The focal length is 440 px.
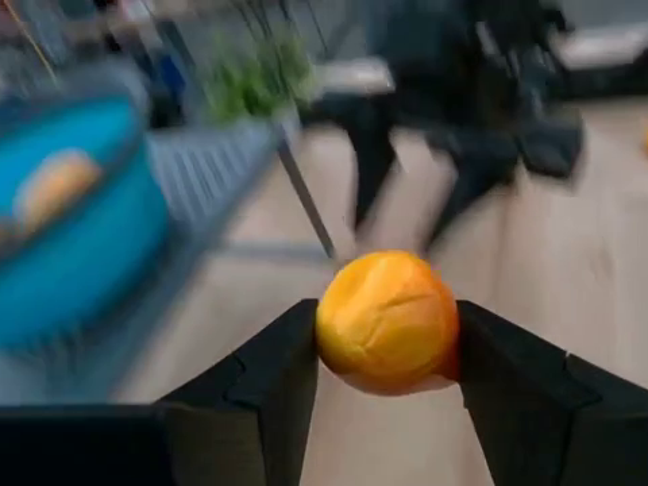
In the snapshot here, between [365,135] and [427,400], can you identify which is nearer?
[365,135]

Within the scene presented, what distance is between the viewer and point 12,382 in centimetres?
23.8

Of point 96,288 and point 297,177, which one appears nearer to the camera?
point 96,288

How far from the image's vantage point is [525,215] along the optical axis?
40.9cm

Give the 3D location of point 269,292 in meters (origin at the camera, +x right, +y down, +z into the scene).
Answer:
(-0.055, 0.050, 0.446)

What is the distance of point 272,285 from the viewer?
451 mm

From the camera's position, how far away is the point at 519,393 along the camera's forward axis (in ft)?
0.231

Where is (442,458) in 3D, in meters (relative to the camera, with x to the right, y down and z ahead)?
(0.079, 0.143, 0.284)

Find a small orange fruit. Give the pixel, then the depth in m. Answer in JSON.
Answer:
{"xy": [388, 321], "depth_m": 0.087}

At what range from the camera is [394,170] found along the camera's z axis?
315mm

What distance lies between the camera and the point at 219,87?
22.29 inches

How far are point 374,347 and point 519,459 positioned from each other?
0.032 meters

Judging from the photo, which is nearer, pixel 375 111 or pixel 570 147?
pixel 570 147

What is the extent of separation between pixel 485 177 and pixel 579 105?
0.330 meters

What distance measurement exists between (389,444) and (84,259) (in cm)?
22.6

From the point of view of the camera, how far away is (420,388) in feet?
0.308

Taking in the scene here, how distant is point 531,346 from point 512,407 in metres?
0.011

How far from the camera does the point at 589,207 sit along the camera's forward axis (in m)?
0.391
